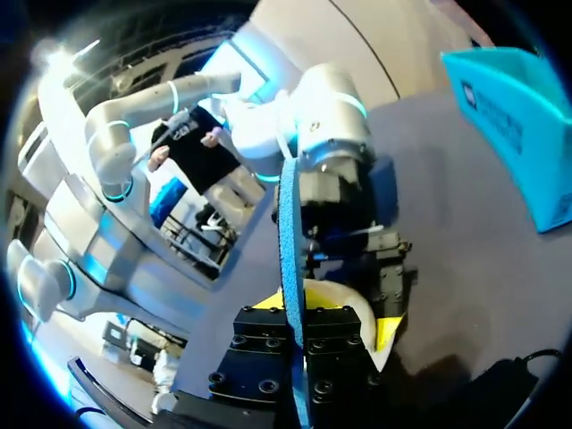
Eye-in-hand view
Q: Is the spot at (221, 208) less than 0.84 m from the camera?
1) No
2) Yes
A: 1)
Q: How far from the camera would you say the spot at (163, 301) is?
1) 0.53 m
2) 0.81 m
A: 1)
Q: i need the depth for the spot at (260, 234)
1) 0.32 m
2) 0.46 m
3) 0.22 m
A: 2)
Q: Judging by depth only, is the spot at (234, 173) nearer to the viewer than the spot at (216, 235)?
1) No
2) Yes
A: 2)
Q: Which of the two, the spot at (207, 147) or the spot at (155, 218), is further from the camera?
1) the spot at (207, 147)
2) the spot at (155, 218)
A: 2)
